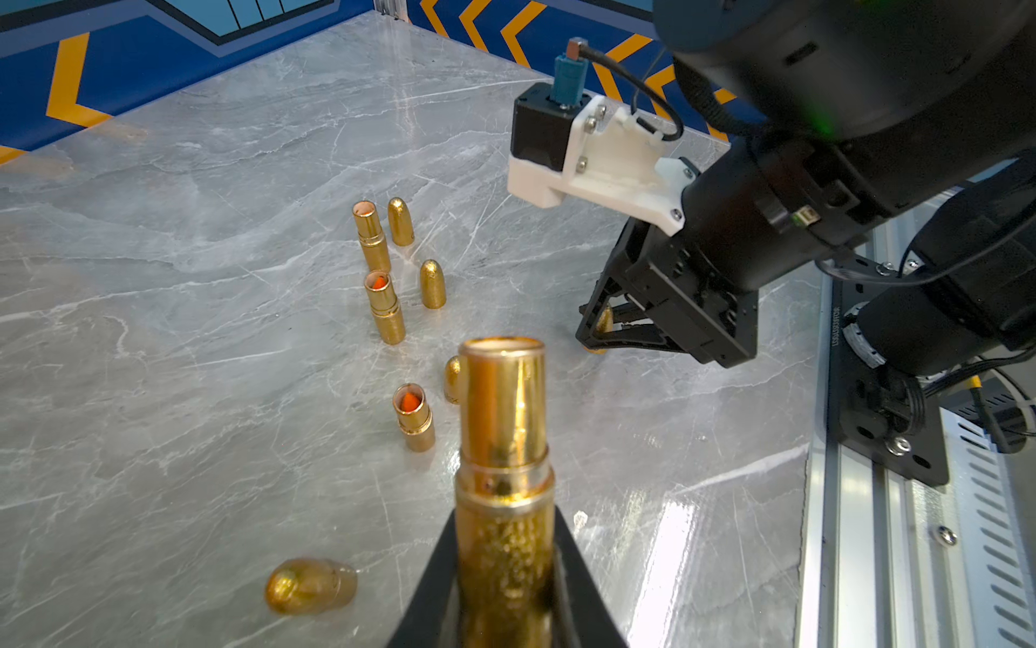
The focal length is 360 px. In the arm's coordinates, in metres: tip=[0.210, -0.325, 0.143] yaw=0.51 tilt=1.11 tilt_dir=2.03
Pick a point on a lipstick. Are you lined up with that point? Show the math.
Lipstick: at (502, 449)
Where the gripper would land if lowered vertically: (507, 522)
Offset right in the picture ≈ -0.005 m
Offset up in the picture ≈ 0.004 m
Picture right, in the arm's axes = (cos(yaw), sin(yaw)) = (cos(0.51), sin(0.51)) = (0.873, 0.488)
Picture up, in the arm's axes = (-sin(yaw), cos(yaw)) = (-0.488, 0.873)
Move = offset right · picture right + offset up · picture up = -0.005 · (0.873, 0.488) + 0.004 · (-0.488, 0.873) = (-0.006, 0.001) m
New position = tip + move = (0.210, -0.325) + (-0.006, 0.001) = (0.204, -0.324) m
Length of the move = √((-0.006)² + 0.001²) = 0.006 m
Lined up (within 0.02 m)? 0.006 < 0.02, so yes
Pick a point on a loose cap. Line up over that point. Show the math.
Loose cap: at (433, 284)
Where the gripper would land if lowered vertically: (507, 522)
Offset right in the picture ≈ -0.046 m
Offset up in the picture ≈ 0.164 m
Picture right, in the arm's axes = (cos(yaw), sin(yaw)) = (cos(0.51), sin(0.51)) = (0.873, 0.488)
Picture up, in the arm's axes = (-sin(yaw), cos(yaw)) = (-0.488, 0.873)
Move = offset right · picture right + offset up · picture up = -0.046 · (0.873, 0.488) + 0.164 · (-0.488, 0.873) = (-0.120, 0.121) m
New position = tip + move = (0.210, -0.325) + (-0.120, 0.121) = (0.090, -0.204) m
Length of the move = √((-0.120)² + 0.121²) = 0.170 m
Lined up already (within 0.02 m)? 0.170 ≥ 0.02, so no
